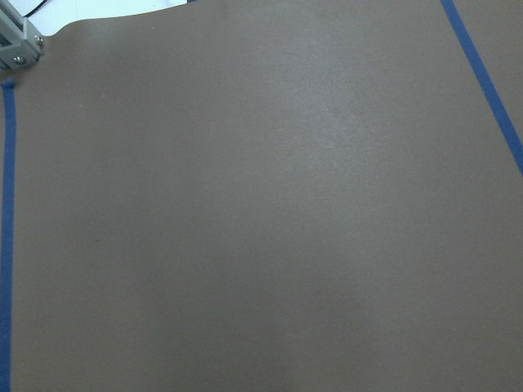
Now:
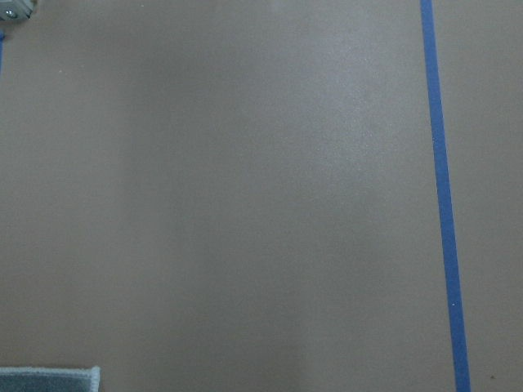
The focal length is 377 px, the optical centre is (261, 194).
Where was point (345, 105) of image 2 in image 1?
[384, 79]
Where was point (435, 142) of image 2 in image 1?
[484, 95]
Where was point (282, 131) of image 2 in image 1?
[328, 117]
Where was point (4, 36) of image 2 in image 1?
[14, 83]
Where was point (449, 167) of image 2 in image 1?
[506, 115]
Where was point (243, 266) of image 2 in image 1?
[327, 260]
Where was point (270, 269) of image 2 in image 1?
[356, 256]
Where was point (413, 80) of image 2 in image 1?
[444, 43]
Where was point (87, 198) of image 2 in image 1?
[138, 226]
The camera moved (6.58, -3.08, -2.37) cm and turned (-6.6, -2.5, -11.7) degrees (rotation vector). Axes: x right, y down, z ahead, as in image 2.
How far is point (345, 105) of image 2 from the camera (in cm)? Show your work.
In image 1: (384, 79)
Lens distortion: small
With the camera's turn undone = (384, 79) rotated by (6.6, 2.5, 11.7) degrees = (434, 59)
Shift in x = 434 - 345 = 89 px
Pixels from centre = 434 - 261 = 173 px
Depth = (focal length * move right - pixels from centre * move ahead) / shift = (377 * 6.58 - 173 * (-2.37)) / 89 = (2480.66 - (-410.01)) / 89 = 2890.67 / 89 = 32.5 cm
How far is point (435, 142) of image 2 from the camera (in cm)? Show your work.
In image 1: (484, 95)
Lens distortion: small
With the camera's turn undone = (484, 95) rotated by (6.6, 2.5, 11.7) degrees = (535, 96)
Shift in x = 535 - 435 = 100 px
Pixels from centre = 535 - 261 = 274 px
Depth = (focal length * move right - pixels from centre * move ahead) / shift = (377 * 6.58 - 274 * (-2.37)) / 100 = (2480.66 - (-649.38)) / 100 = 3130.04 / 100 = 31.3 cm
